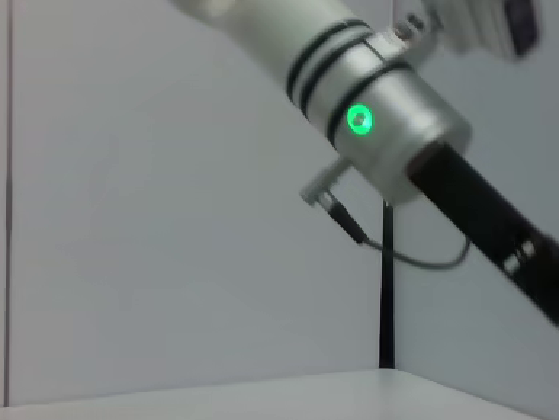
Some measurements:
Prompt: Nearer to camera: the surface at (x=375, y=215), or the surface at (x=112, y=64)?
Response: the surface at (x=112, y=64)

Prompt: So how far away from us is the surface at (x=280, y=101) in this picture?
Response: about 94.1 cm

Prompt: Where along the depth axis is the surface at (x=482, y=407), counting from the camera?
Response: about 83.8 cm

